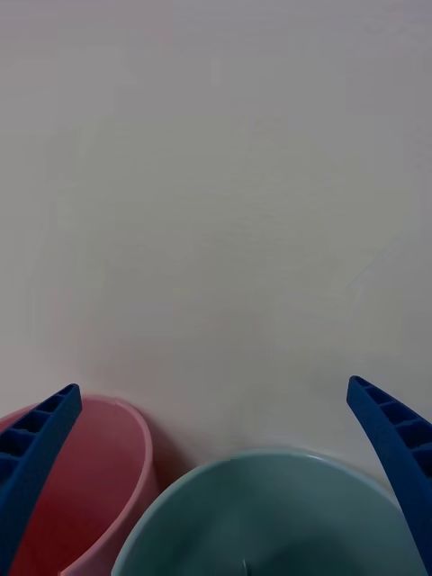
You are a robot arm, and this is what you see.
Could you tell me how far apart the spot at pixel [209, 325] and the spot at pixel [150, 273] really are (centimetres)? Round it. Number only. Answer: 5
Camera-to-spot at pixel [226, 301] range (centimetres)? Round it. Number only. Answer: 22
If you stretched a string from the spot at pixel [112, 11] straight to the spot at pixel [47, 112], how long would it be (centimetres)? Round it. Number only. Answer: 8
Judging by depth only, is the spot at pixel [112, 11] nearer to the viewer than the spot at pixel [336, 411]? Answer: Yep
What is the distance between the camera and the spot at pixel [209, 325] (centimetres)? Round it. Number only. Answer: 24
